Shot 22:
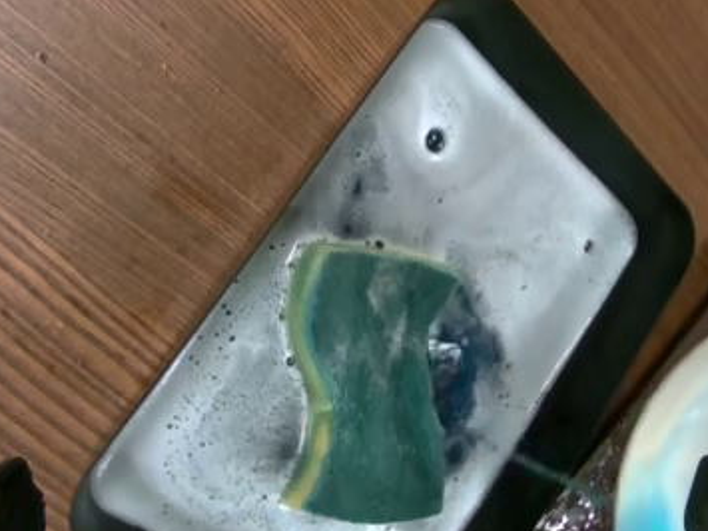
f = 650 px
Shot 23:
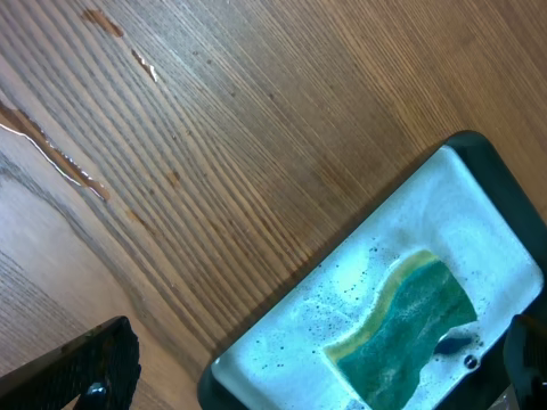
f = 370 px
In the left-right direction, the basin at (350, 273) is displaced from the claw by 2.2 cm to the right.
